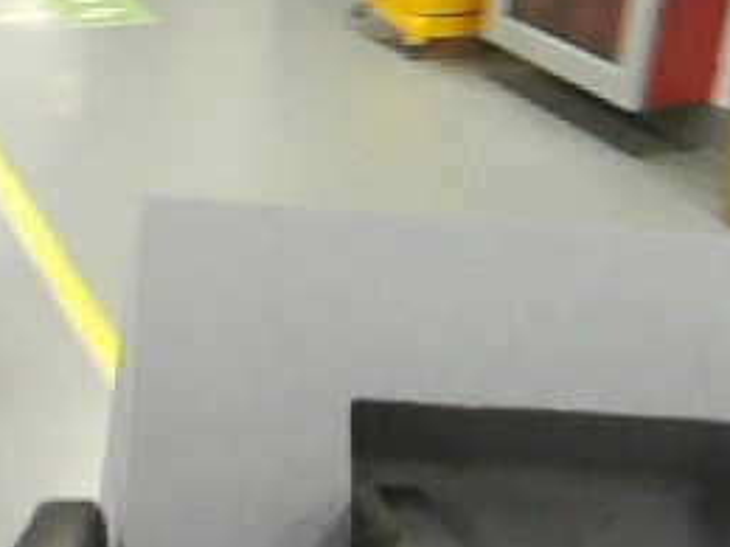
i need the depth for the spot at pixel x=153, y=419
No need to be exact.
Estimated at 5 inches.
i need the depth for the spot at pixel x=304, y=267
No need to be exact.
Estimated at 5 inches.
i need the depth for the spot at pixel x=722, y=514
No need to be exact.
Estimated at 6 inches.
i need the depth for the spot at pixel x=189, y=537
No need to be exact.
Estimated at 5 inches.
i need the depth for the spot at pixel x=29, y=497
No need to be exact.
Estimated at 78 inches.
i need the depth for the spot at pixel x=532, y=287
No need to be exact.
Estimated at 5 inches.
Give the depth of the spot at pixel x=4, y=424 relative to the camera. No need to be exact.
It's roughly 85 inches from the lens.
